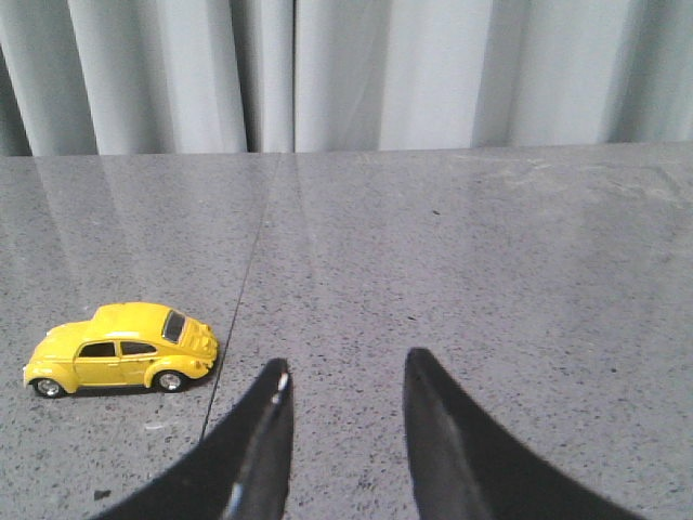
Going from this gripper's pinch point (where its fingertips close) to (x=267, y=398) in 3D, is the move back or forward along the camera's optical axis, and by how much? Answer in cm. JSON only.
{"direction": "back", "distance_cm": 2.4}

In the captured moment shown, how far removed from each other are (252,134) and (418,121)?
0.694 feet

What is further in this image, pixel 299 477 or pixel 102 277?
pixel 102 277

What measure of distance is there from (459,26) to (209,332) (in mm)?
462

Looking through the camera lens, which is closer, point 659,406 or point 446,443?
point 446,443

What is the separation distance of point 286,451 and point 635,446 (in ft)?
0.800

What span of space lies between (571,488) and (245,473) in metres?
0.041

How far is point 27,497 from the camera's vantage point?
0.252 meters

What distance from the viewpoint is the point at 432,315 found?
0.369 metres

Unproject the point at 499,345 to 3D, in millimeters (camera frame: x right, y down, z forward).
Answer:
(100, 62, 341)

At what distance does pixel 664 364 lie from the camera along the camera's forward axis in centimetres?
32.3

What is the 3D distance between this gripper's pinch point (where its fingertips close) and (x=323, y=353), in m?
0.225

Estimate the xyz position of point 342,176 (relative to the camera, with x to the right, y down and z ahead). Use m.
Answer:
(0.000, -0.081, 0.604)

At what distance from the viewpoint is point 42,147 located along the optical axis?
0.686m

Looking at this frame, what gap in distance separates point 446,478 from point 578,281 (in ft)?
1.211

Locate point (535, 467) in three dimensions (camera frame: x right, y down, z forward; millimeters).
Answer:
(25, 29, 70)

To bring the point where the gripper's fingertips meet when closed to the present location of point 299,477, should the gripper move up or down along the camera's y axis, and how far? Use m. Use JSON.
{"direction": "down", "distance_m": 0.079}

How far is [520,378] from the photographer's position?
0.315m

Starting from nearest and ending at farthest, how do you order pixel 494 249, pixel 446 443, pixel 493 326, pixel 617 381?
1. pixel 446 443
2. pixel 617 381
3. pixel 493 326
4. pixel 494 249

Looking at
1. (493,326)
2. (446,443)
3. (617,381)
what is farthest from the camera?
(493,326)

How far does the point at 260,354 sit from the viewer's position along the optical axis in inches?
13.32

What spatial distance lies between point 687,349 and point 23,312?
0.445 m

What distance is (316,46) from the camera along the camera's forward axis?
23.99 inches

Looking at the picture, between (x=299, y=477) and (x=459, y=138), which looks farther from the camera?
(x=459, y=138)

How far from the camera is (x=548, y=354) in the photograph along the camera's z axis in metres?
0.332

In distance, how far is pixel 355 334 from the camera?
1.159ft

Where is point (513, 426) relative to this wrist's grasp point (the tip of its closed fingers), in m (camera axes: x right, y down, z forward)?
(0.087, 0.063, 0.167)
